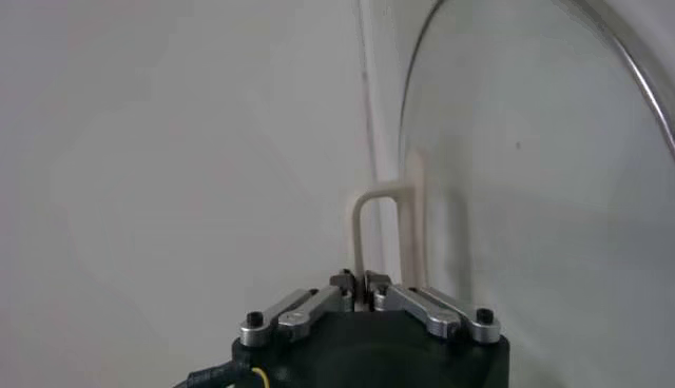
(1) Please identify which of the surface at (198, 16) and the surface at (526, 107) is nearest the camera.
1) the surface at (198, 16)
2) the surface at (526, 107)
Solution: 2
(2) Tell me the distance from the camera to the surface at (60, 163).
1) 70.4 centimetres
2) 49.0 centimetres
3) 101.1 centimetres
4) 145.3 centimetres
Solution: 2
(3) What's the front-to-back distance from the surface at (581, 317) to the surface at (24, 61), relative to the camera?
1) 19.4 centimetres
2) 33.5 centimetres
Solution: 2
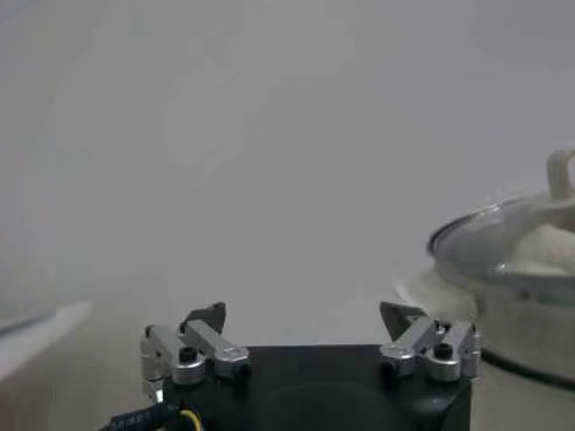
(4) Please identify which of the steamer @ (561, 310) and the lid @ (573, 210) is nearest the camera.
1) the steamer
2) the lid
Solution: 1
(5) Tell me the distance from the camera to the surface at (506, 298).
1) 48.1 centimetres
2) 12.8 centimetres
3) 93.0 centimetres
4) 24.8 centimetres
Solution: 4
